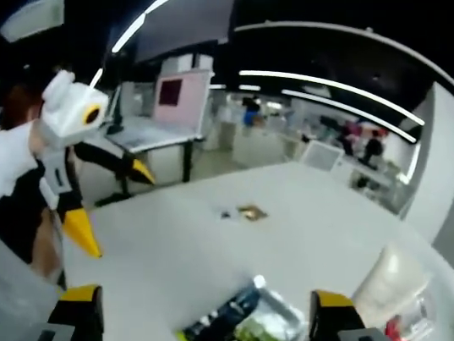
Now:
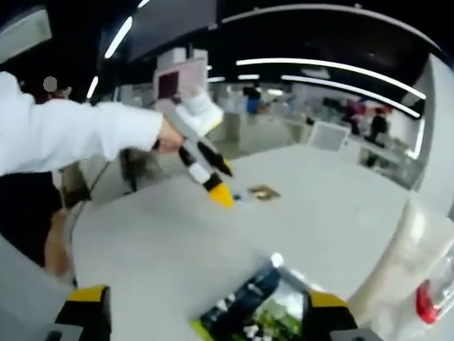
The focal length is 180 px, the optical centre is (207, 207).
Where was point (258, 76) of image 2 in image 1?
[259, 88]
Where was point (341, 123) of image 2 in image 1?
[336, 144]
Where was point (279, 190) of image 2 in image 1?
[267, 210]
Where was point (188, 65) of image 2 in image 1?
[192, 75]
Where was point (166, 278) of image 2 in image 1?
[153, 291]
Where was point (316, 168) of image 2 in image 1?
[306, 189]
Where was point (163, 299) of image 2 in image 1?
[150, 311]
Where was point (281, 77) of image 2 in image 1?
[282, 91]
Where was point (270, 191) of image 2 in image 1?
[259, 211]
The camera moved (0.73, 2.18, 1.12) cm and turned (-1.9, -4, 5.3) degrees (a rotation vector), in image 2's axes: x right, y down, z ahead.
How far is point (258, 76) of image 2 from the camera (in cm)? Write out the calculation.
Same point in image 1: (259, 88)
Lens distortion: too large to triangulate
Depth ≈ 303.5 cm
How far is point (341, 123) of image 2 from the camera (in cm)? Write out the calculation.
Same point in image 1: (336, 144)
Lens distortion: too large to triangulate
Depth ≈ 241.8 cm
